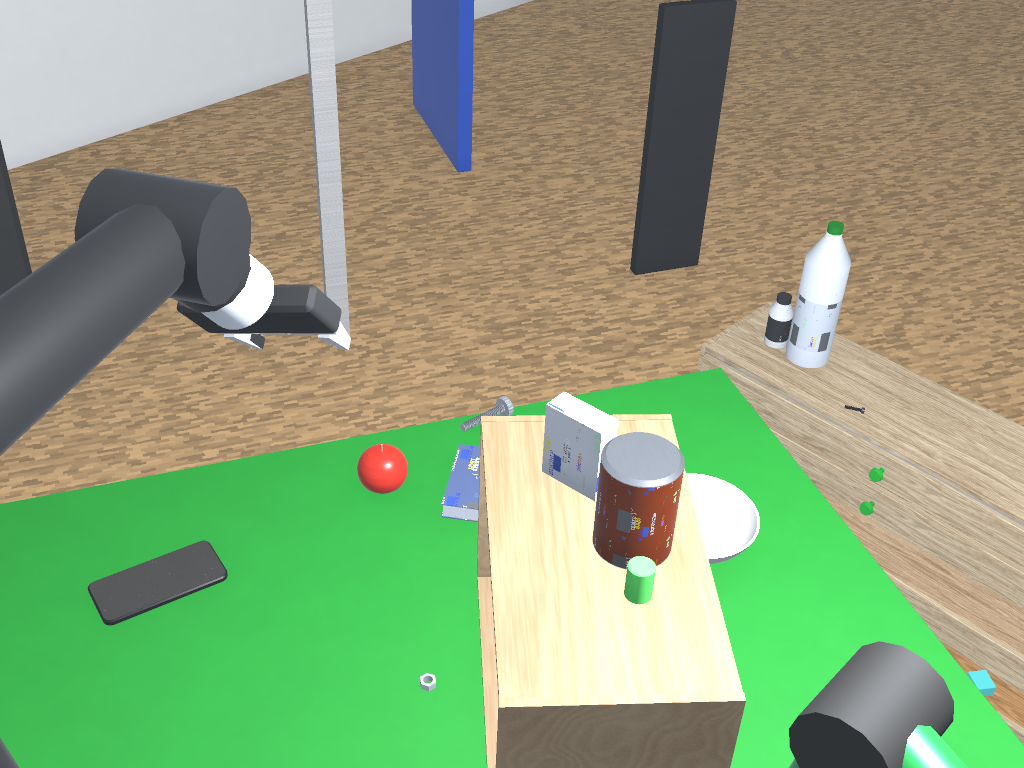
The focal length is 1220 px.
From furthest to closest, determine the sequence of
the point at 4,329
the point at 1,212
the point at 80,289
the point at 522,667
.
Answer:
1. the point at 1,212
2. the point at 522,667
3. the point at 80,289
4. the point at 4,329

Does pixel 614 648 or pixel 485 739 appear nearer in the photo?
pixel 614 648

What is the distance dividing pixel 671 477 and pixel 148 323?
2.528m

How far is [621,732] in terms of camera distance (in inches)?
39.98

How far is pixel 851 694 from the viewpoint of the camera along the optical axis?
72.4 centimetres

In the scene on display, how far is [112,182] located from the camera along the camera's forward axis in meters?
0.938

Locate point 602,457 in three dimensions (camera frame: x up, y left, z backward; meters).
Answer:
(-0.065, -0.080, -1.075)

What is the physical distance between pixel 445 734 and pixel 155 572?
404 mm

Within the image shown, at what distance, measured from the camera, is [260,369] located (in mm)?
3157

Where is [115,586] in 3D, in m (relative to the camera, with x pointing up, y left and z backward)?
(-0.231, 0.453, -1.389)

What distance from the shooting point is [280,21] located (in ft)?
14.677

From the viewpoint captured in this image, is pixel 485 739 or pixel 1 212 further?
pixel 1 212

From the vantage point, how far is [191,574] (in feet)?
4.620

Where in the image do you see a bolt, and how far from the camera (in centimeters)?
(500, 409), 165.9 centimeters

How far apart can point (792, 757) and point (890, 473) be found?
1.163 metres

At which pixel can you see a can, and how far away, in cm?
[637,498], 105.5 cm

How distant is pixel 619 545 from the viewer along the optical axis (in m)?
1.095

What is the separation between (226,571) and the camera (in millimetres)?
1415

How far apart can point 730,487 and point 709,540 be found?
0.074 meters
